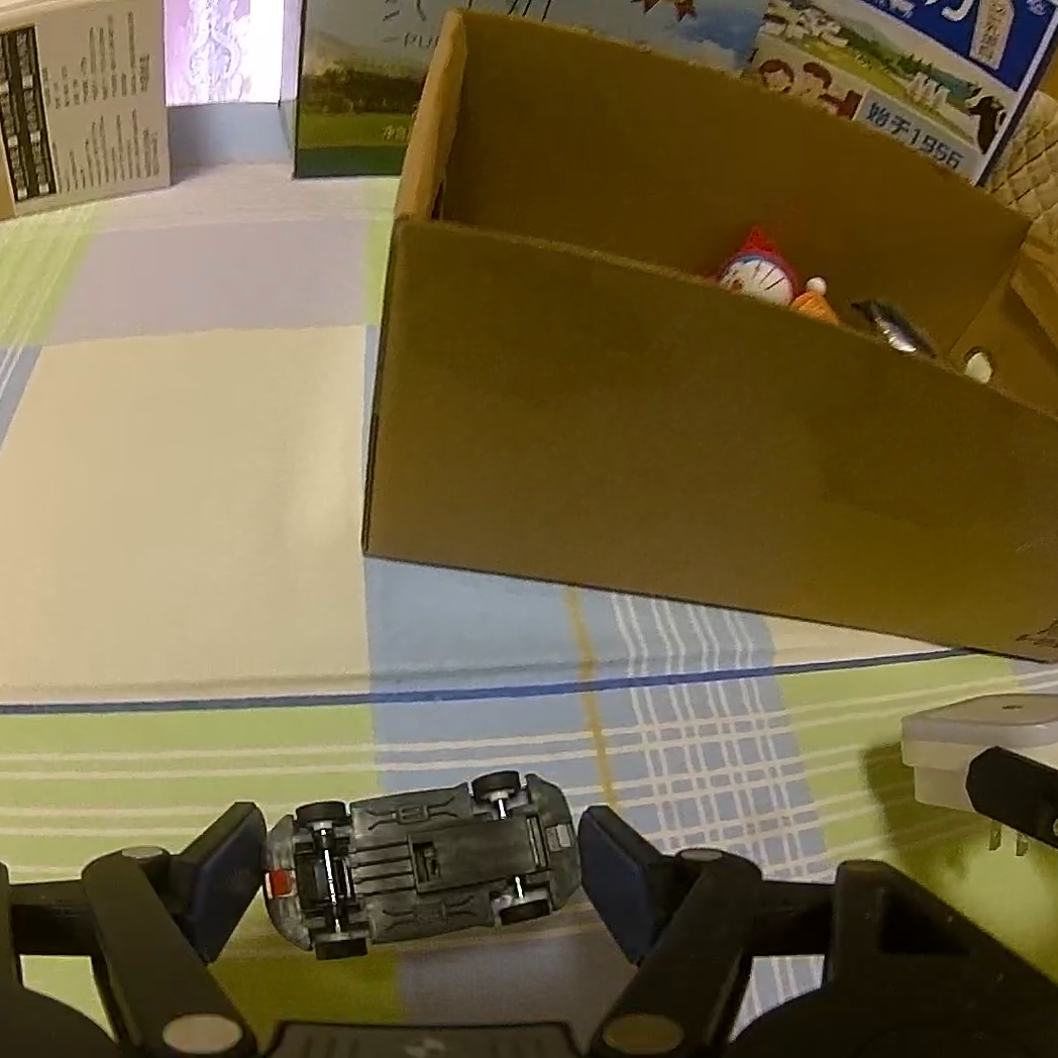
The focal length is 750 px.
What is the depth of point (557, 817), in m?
0.15
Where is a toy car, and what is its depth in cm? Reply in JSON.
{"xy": [431, 862], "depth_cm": 14.4}
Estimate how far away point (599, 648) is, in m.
0.25
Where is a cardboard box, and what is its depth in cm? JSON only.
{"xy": [583, 412], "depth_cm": 18.3}
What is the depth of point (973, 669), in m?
0.27
